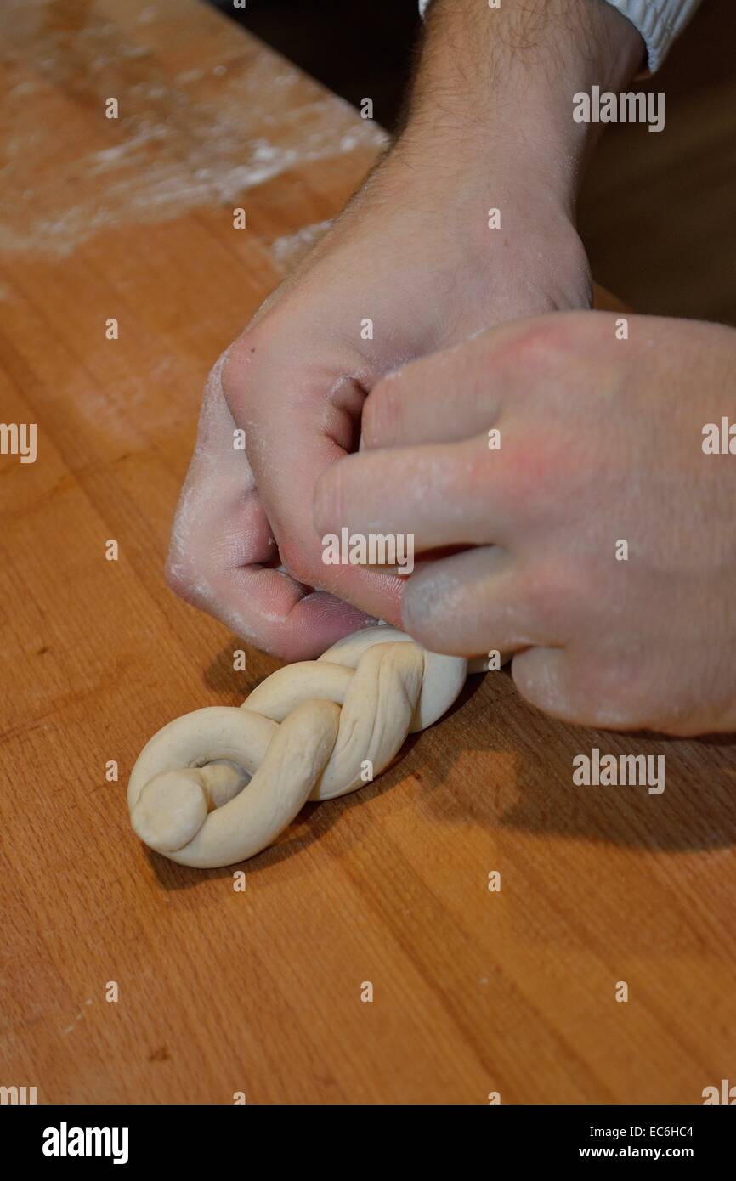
The surface at (540,389) closer than 20 centimeters to the lens? no
What's the camera depth reading for the surface at (52,375)? Use a full sentence. From the look of it, the surface at (52,375) is 63.8 centimeters from the camera.
Please give distance of the braided dough near (286,745) from the surface at (562,38). Use a full sentence. As the crow flies, the braided dough near (286,745) to the surface at (562,38) is 24.7 centimeters.
What's the distance between the surface at (52,375) and the surface at (106,580)? Use a full sentence. Taking depth into account, the surface at (52,375) and the surface at (106,580) are 11.9 centimeters apart.
distance camera the braided dough near (286,745)
Use a full sentence. Relative to the camera, the braided dough near (286,745) sits at a depth of 47.1 centimeters.
